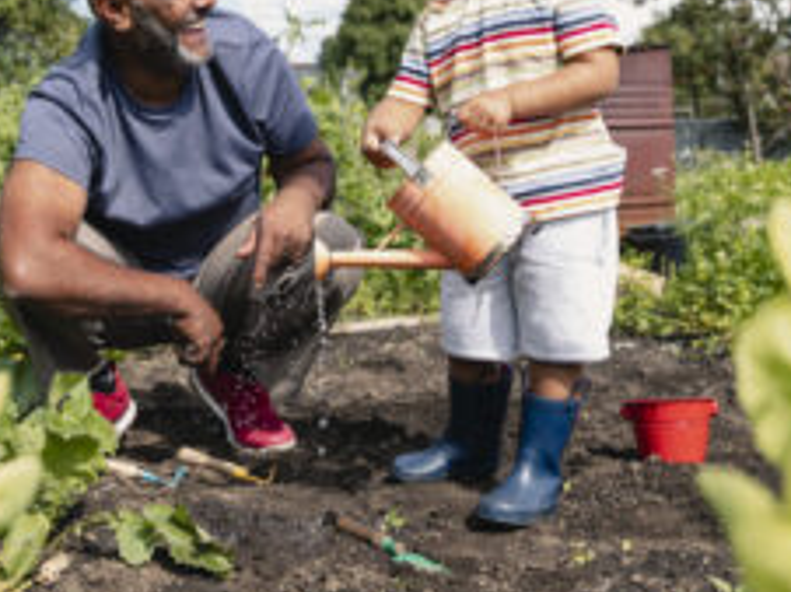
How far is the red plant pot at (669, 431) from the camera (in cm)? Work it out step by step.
Endpoints: (620, 414), (717, 414)
Actual span ≈ 25.9 cm
Apparent span = 717 − 620 = 97 px
Focal length ≈ 1060 px
Distance = focal length × actual span / apparent span = 1060 × 25.9 / 97 = 283.0 cm
